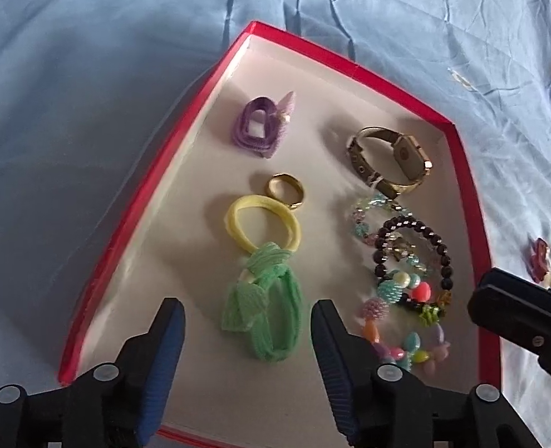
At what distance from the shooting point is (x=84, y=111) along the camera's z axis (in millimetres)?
190

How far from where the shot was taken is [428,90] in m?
0.328

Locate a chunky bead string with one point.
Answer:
[408,345]

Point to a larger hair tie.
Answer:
[266, 311]

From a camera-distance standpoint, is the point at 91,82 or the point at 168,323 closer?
the point at 168,323

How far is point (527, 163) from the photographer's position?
327mm

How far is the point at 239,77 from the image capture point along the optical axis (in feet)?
0.787

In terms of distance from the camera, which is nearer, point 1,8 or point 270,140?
point 270,140

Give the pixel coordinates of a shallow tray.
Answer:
[475,234]

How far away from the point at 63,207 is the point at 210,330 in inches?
3.86

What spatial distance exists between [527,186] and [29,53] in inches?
20.62

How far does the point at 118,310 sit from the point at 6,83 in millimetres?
208

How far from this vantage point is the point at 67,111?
188mm

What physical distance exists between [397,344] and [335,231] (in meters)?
0.073

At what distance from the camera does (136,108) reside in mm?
203

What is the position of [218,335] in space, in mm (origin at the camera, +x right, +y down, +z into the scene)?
(-24, 48, 141)

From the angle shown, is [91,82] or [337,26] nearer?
[91,82]

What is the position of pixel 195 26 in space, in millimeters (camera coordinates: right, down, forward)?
(-77, -197, 296)

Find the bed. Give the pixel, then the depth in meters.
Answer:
[41, 89], 0.193 meters

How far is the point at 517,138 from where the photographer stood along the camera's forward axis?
14.70 inches

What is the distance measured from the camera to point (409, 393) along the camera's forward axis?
2.77 inches
